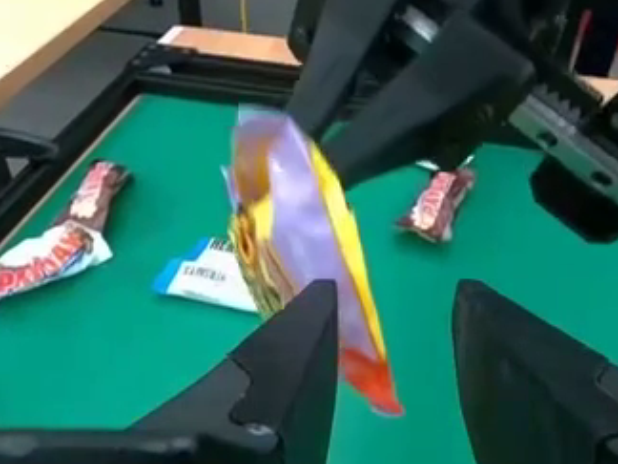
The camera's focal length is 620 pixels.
**how far away is the surface at column 4, row 27 from the camera in this shot
1) 39 cm
2) 73 cm
3) 11 cm
4) 21 cm**
2

**Which is at a greater distance from the camera, the surface at column 199, row 172 or the surface at column 332, row 42?
1) the surface at column 199, row 172
2) the surface at column 332, row 42**
1

**Order the surface at column 290, row 189 and the surface at column 317, row 105 by distance to the camera: which is closest?
1) the surface at column 290, row 189
2) the surface at column 317, row 105**
1

**dist the surface at column 199, row 172 to the surface at column 4, row 27?
1) 19 cm
2) 38 cm
3) 10 cm**
2

**please estimate depth for the surface at column 407, row 132
1) 33 cm
2) 16 cm**
2

**From the camera, how far is the surface at column 124, row 254?
1) 87 cm
2) 46 cm**
2

**Distance from the surface at column 290, row 189 to the surface at column 317, row 105?
1) 4 cm
2) 6 cm**
1

